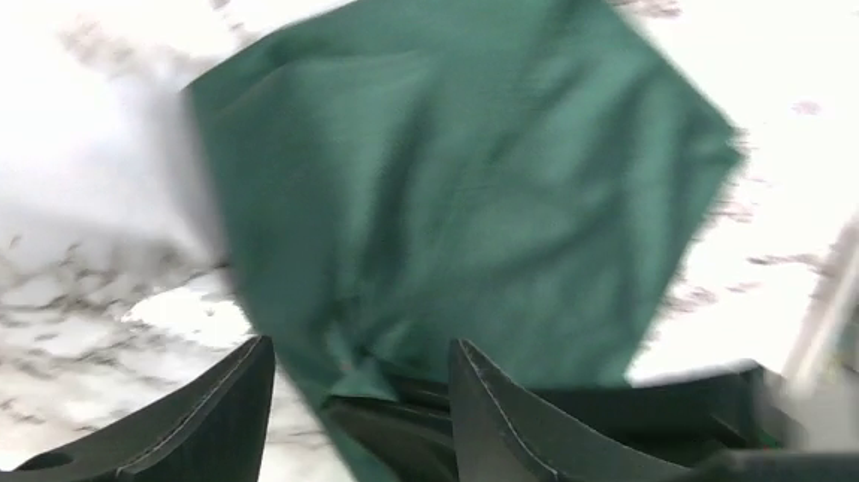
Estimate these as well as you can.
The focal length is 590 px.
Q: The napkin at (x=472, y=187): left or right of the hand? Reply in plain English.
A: To reach the napkin at (x=472, y=187), the hand has to go right.
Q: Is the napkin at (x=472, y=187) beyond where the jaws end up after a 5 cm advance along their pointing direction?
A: yes
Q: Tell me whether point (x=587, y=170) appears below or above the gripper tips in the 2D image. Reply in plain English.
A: Point (x=587, y=170) appears above the gripper tips in the 2D image.
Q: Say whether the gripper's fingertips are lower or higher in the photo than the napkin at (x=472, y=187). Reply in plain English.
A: The gripper's fingertips are lower in the photo.
